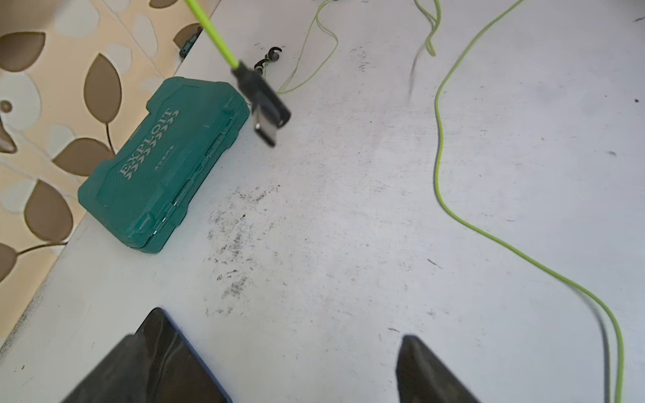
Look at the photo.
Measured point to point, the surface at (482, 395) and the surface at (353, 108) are 285 millimeters apart.
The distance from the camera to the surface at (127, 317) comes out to 385 millimeters.
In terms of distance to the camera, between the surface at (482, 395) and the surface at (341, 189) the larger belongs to the surface at (341, 189).
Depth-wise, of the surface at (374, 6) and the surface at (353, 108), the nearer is the surface at (353, 108).
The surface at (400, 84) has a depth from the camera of 404 millimeters.
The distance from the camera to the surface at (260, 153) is 432 millimeters.
